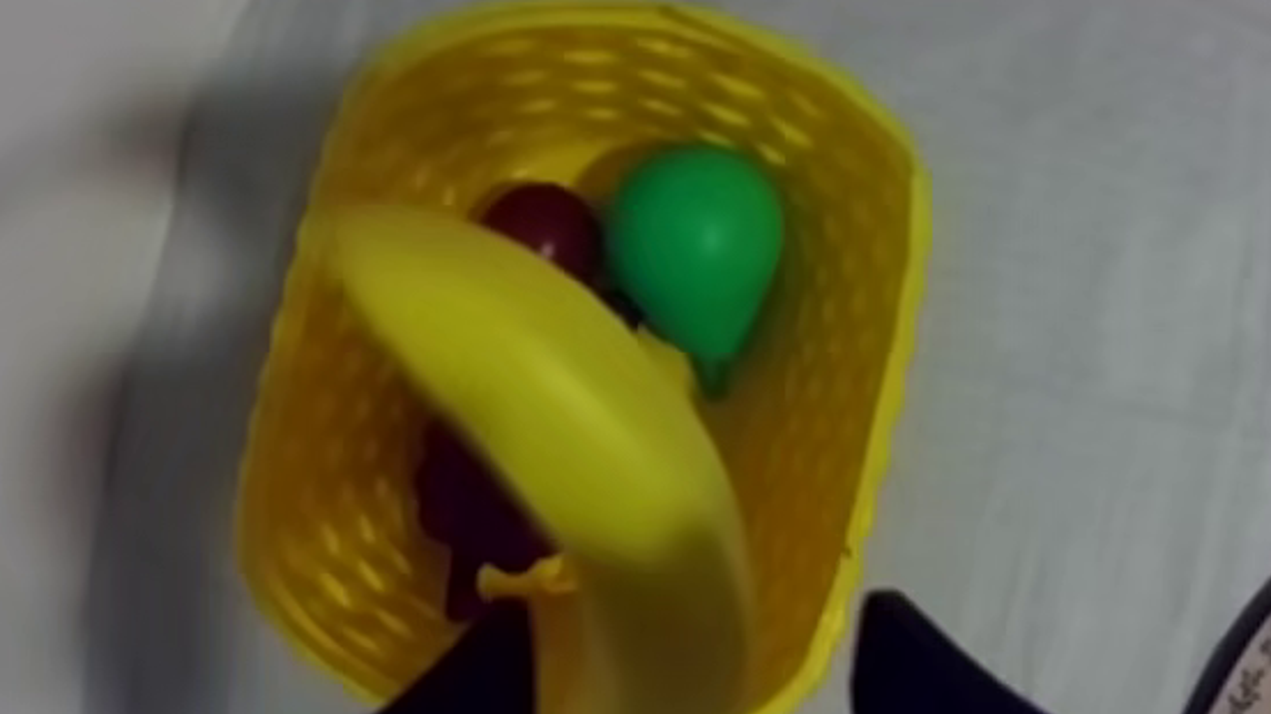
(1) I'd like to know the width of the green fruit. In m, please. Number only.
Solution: 0.062
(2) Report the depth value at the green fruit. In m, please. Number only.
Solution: 0.301
